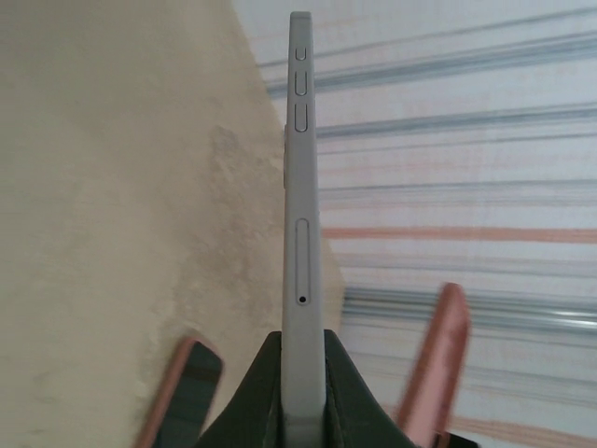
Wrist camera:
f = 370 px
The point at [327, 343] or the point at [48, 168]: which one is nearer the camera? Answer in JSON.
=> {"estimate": "point at [327, 343]"}
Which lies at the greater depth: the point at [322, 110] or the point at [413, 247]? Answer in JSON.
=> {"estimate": "point at [413, 247]"}
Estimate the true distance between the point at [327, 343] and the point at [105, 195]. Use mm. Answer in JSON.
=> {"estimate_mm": 220}
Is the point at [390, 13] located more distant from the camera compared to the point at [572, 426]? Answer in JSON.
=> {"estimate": false}
